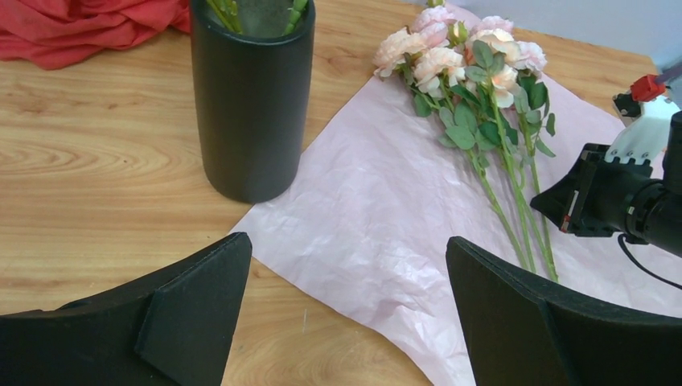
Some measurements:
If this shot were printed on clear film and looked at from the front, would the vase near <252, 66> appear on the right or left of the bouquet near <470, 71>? left
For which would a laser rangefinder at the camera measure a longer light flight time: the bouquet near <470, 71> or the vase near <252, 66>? the bouquet
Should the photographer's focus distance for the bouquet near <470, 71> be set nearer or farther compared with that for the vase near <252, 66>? farther
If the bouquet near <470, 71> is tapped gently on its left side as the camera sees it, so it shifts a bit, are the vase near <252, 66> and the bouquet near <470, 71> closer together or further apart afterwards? further apart
